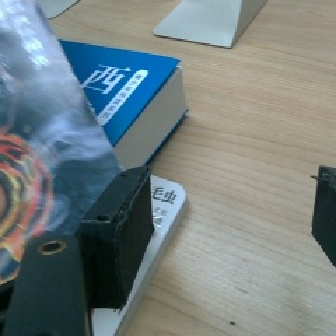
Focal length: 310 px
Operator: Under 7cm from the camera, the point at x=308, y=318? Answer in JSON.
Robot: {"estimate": false}
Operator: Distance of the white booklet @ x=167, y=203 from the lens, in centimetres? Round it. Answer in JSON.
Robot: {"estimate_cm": 16}
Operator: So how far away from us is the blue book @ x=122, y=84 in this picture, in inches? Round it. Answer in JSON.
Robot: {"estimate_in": 7}
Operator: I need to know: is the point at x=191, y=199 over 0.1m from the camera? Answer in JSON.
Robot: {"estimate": true}
